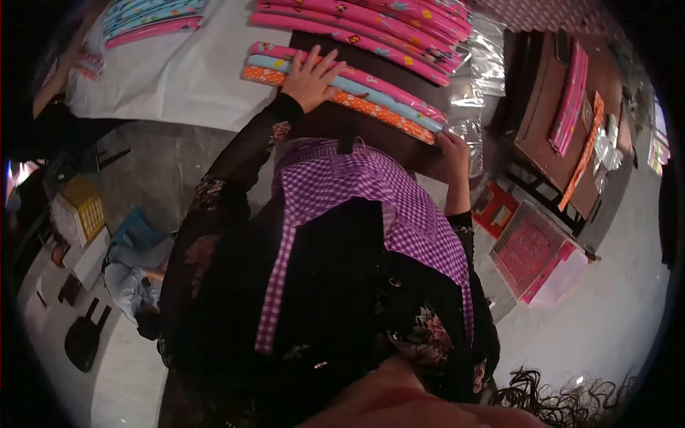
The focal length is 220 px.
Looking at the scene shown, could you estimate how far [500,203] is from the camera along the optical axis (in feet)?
4.81

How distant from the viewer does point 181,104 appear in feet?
1.26

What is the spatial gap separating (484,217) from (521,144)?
1.27m

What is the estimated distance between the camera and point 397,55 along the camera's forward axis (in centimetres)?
36.7

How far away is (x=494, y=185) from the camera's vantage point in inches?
55.18

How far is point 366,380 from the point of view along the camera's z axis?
0.12m

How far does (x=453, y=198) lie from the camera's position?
0.44 meters

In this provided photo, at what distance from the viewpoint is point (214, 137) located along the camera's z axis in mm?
1136

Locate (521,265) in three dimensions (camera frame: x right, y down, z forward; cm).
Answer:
(101.2, 28.5, 90.8)

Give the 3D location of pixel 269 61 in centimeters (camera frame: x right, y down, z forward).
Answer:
(-15.1, -32.2, 35.9)

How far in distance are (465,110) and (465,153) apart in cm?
13.8

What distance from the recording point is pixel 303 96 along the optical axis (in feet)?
1.26

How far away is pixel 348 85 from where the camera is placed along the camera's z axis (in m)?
0.40

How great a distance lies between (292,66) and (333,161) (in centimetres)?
30.0

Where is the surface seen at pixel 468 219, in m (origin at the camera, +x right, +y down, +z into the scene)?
(0.274, 0.011, 0.422)
